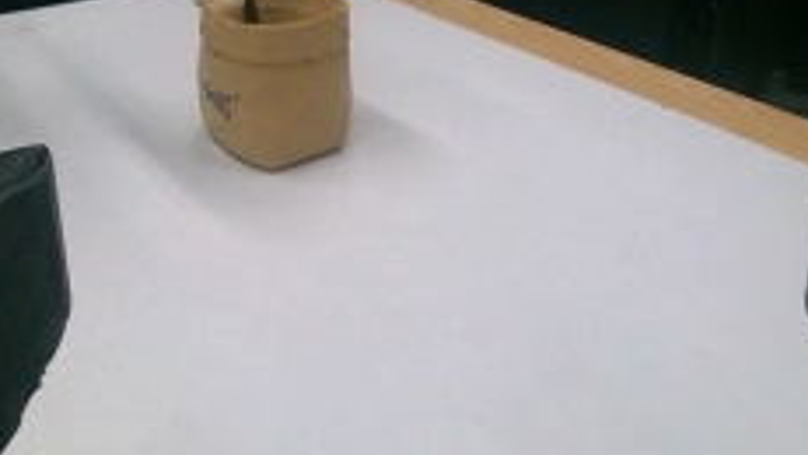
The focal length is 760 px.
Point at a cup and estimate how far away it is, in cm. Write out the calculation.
Position in the image: (271, 61)
Opposite edges: (197, 73), (348, 73)
Size in the image = 348 - 197 = 151 px
True size ≈ 7.5 cm
Depth = focal length · true size / size in the image = 760 · 7.5 / 151 = 37.7 cm
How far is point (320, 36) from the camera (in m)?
0.35
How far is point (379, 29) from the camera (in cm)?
56.8
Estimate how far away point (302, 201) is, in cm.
35.5
